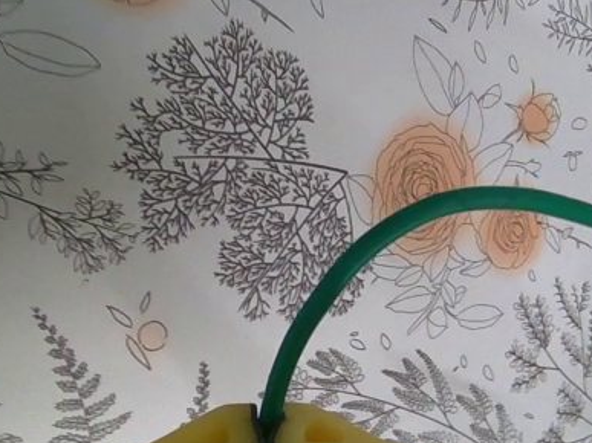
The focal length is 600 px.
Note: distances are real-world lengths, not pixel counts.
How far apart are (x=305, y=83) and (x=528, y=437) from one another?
0.152m

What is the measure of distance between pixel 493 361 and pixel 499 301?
20mm

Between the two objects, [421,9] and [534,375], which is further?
[534,375]

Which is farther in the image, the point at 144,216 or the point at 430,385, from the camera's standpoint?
the point at 430,385

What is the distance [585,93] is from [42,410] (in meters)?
0.201

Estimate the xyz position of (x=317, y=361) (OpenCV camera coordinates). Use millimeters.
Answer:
(6, 39, 167)

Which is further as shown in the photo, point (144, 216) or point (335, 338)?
point (335, 338)

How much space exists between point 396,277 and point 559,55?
9.8 centimetres

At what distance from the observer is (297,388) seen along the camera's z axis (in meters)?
0.164

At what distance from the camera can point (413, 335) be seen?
0.185 meters

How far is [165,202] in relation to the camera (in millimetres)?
139

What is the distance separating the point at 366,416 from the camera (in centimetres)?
17.8

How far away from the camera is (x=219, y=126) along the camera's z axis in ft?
0.475

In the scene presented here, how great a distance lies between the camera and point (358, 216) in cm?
16.9

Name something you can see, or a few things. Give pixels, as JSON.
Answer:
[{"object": "green cable", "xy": [493, 200]}]

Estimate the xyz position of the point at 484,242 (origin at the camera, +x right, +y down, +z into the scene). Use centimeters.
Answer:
(6.0, 0.7, 19.7)

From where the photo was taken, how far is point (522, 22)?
0.645 feet

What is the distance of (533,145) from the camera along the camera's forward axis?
0.205 m
